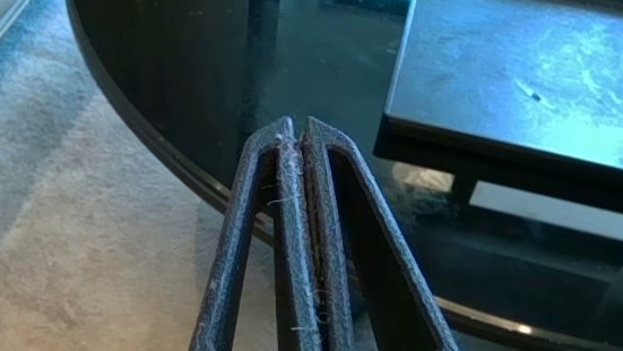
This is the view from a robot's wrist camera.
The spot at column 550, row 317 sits 45.7 cm from the camera.
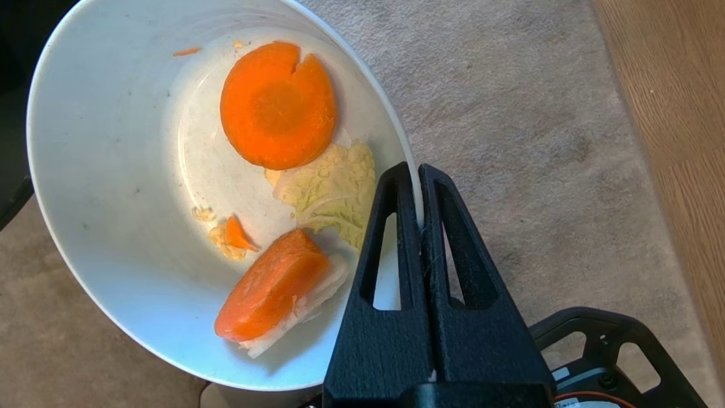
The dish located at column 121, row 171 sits 15.1 cm from the camera.
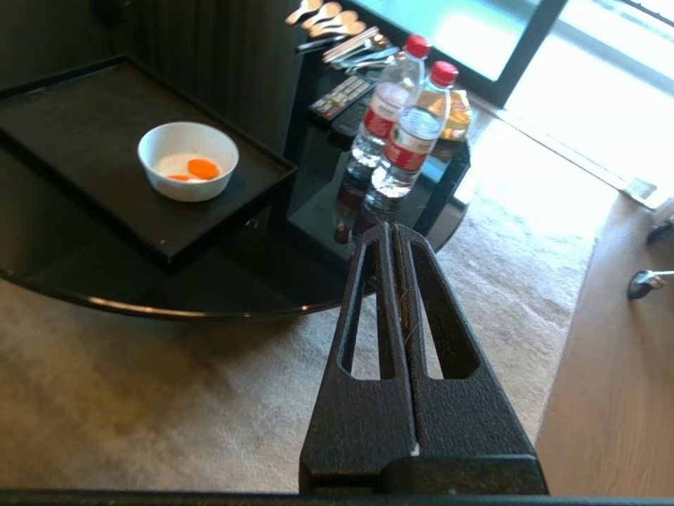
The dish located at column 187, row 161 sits 63.3 cm from the camera.
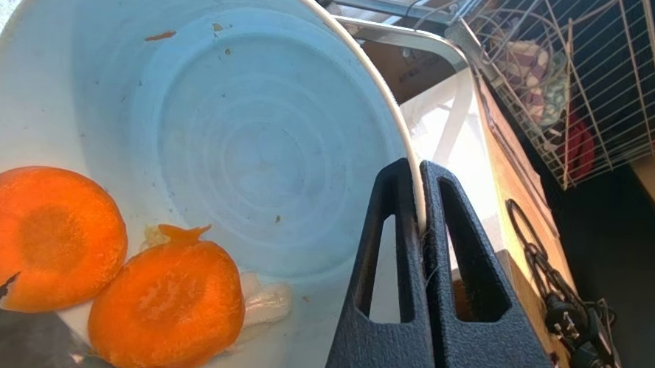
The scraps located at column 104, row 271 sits 15.2 cm from the camera.
